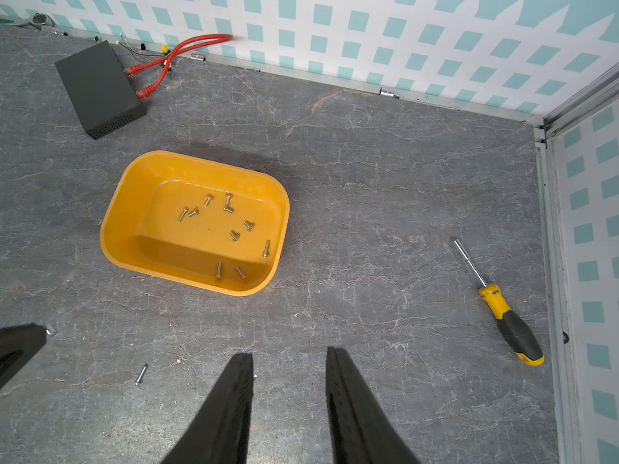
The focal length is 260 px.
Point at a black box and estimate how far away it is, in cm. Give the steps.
Location: (108, 107)
Edge pixels: (72, 102), (125, 76)
Apparent span = √((125 − 72)² + (102 − 76)²) = 59 px
Real span ≈ 10.0 cm
Depth = focal length × real span / apparent span = 260 × 10.0 / 59 = 44.1 cm
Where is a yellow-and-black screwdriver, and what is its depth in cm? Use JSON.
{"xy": [515, 331], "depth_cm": 36.3}
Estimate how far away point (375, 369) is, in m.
0.372
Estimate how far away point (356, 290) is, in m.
0.401
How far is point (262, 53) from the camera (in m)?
0.523
